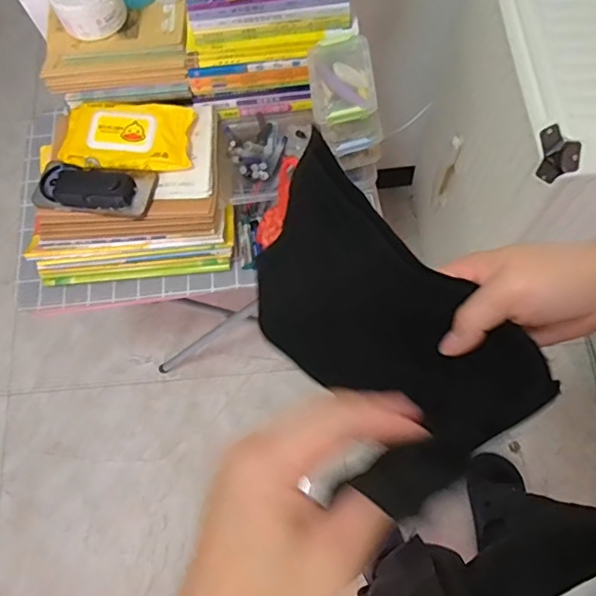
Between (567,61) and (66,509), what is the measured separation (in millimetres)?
1256

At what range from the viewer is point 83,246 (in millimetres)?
795

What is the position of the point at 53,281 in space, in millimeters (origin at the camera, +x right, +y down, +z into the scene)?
(-381, -25, 840)

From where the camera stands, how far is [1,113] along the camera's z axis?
5.880ft

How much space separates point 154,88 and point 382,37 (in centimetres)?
42.3

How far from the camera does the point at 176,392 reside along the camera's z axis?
1257 mm

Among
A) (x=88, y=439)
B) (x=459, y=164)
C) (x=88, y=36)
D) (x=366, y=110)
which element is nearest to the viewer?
(x=366, y=110)

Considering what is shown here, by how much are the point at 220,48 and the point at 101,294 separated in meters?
0.411

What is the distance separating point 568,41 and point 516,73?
0.066m

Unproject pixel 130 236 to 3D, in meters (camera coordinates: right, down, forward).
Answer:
(-0.245, -0.090, 0.789)

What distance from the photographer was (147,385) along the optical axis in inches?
50.10

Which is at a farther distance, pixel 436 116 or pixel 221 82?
pixel 436 116

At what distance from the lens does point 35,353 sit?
51.91 inches

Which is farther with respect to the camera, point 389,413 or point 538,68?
point 538,68

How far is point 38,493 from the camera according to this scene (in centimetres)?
122.1

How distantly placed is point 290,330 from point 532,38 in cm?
47.2

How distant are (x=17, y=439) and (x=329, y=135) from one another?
1.014 meters

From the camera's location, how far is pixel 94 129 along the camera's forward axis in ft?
2.592

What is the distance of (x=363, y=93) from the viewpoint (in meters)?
0.710

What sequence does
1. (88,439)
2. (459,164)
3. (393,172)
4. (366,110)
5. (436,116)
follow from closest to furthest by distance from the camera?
1. (366,110)
2. (459,164)
3. (436,116)
4. (88,439)
5. (393,172)

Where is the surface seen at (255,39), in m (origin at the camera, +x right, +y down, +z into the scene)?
(-0.058, -0.352, 0.736)

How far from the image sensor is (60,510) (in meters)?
1.211

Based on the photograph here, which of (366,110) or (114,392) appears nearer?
(366,110)
